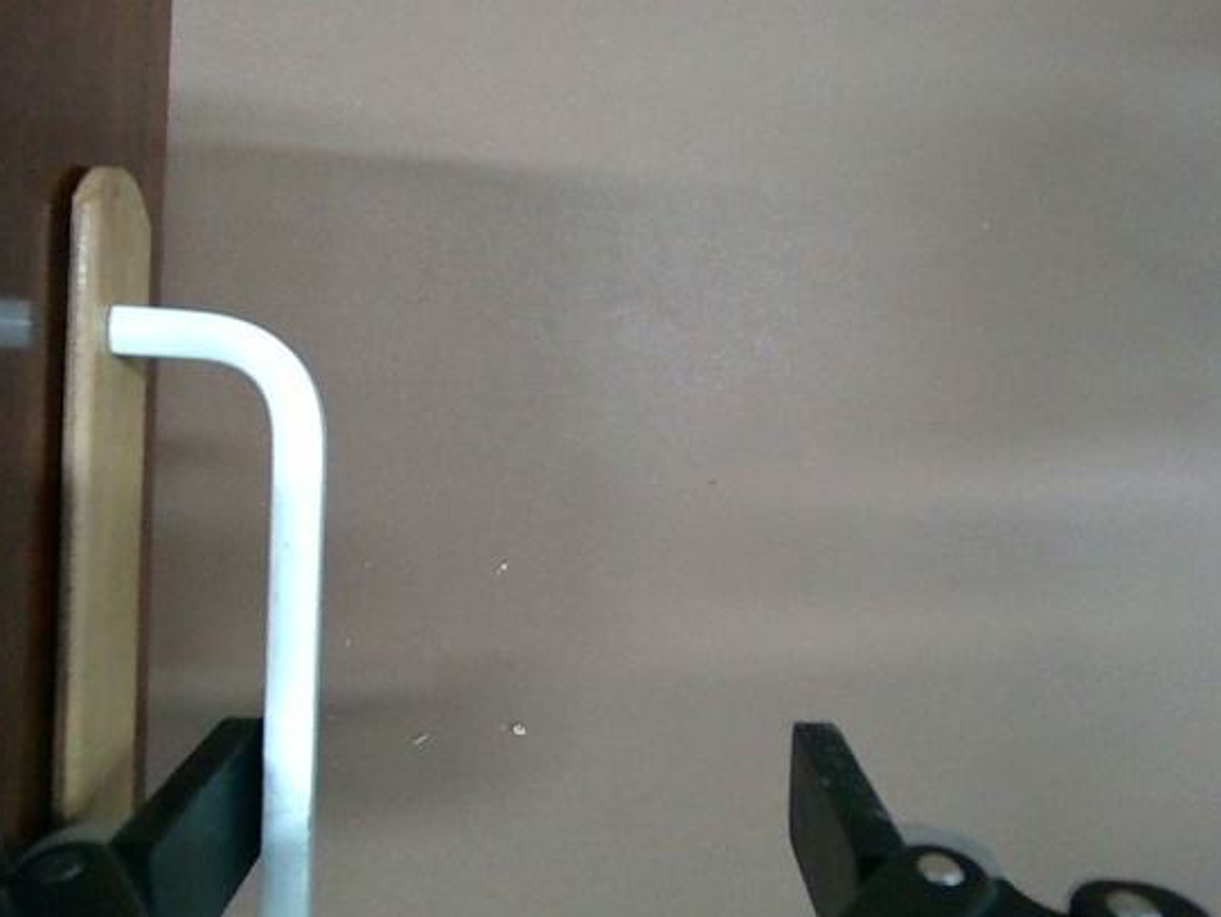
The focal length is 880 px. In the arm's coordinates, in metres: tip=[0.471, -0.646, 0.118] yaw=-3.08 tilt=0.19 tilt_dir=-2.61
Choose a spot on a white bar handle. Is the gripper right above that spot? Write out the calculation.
White bar handle: at (143, 330)
Spot straight below the gripper: (493, 628)
Error right in the picture ~ -0.059 m
Error up in the picture ~ 0.080 m
Picture right, in the arm's axes = (cos(yaw), sin(yaw)) = (cos(-3.08), sin(-3.08)) = (-0.998, -0.062)
Picture up, in the arm's axes = (-sin(yaw), cos(yaw)) = (0.062, -0.998)
Move = error right * picture right + error up * picture up = -0.059 * (-0.998, -0.062) + 0.080 * (0.062, -0.998) = (0.064, -0.076) m
Goal = tip + move = (0.471, -0.646) + (0.064, -0.076) = (0.535, -0.722) m
Distance to move = sqrt(0.064**2 + (-0.076)**2) = 0.099 m
Lined up (within 0.02 m)? 0.099 >= 0.02, so no
